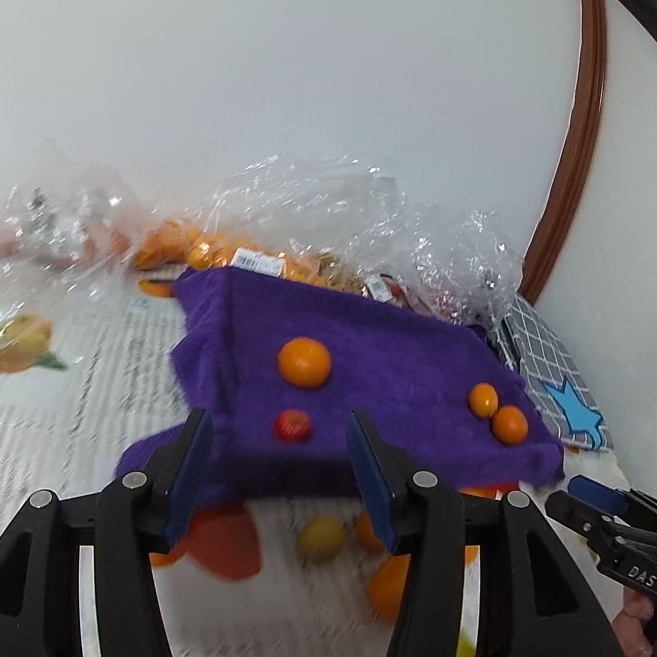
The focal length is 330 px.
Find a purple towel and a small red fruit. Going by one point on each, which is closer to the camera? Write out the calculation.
Purple towel: at (371, 346), depth ≈ 33.6 cm
Small red fruit: at (292, 425), depth ≈ 19.2 cm
Compare the depths: 19.2 < 33.6
Answer: small red fruit
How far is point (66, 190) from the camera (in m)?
0.24
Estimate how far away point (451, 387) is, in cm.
31.4
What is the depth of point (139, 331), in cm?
25.2
